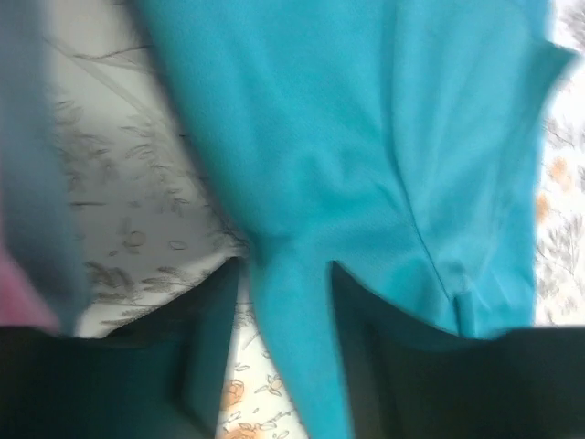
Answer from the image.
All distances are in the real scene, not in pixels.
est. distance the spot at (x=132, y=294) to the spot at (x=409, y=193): 0.146 m
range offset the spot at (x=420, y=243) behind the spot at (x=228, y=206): 0.060 m
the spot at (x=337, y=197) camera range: 0.170 m
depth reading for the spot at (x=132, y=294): 0.144 m
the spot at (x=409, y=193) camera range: 0.195 m
